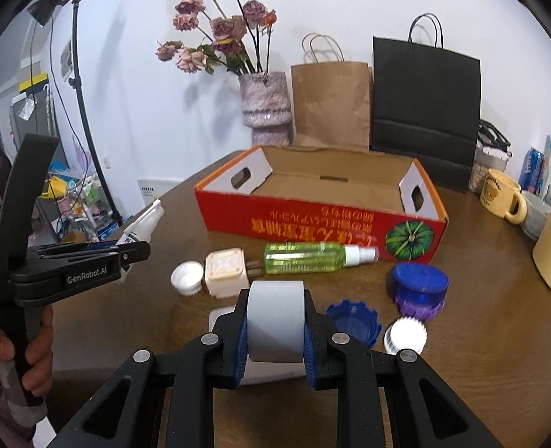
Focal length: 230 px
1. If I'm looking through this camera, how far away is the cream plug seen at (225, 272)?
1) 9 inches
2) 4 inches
1
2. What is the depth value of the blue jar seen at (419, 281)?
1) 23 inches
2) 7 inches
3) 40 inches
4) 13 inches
2
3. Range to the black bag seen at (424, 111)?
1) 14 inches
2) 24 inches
1
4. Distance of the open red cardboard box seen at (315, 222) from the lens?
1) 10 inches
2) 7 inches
1
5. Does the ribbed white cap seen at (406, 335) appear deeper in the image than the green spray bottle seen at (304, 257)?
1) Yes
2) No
2
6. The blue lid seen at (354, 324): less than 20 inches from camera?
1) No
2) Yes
2
